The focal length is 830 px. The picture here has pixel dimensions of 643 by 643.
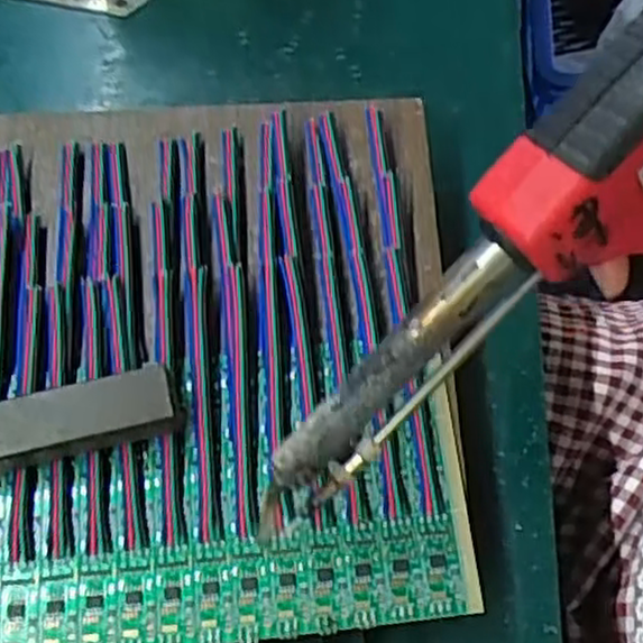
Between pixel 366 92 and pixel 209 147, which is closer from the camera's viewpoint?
pixel 209 147

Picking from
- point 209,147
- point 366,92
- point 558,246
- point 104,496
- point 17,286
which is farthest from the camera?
point 366,92

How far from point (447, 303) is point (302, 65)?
22.7 centimetres

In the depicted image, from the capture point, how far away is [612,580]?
37.5 cm

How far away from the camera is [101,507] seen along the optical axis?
27.2 cm

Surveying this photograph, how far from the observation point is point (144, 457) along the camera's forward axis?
278mm

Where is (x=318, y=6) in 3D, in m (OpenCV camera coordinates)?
(-0.001, -0.155, 0.422)

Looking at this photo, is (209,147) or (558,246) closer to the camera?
(558,246)

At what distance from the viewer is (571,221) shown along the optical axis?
20.3 centimetres

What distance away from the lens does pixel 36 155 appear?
333 millimetres

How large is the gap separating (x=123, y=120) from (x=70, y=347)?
102mm

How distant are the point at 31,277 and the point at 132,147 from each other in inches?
2.71

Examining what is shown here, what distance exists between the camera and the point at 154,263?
1.007 feet

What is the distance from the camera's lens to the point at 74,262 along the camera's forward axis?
306mm

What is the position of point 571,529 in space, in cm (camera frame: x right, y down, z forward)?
(12.3, 10.2, 39.8)

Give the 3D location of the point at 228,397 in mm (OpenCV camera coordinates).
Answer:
(-32, 26, 287)

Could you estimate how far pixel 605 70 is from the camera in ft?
0.675

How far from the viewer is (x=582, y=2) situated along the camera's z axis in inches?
48.38

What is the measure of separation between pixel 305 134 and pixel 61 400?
0.142 m

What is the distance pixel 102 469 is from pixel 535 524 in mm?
154

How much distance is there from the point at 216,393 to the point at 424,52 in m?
0.210

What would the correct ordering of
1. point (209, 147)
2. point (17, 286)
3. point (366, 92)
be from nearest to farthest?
1. point (17, 286)
2. point (209, 147)
3. point (366, 92)

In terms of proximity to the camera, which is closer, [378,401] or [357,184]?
[378,401]
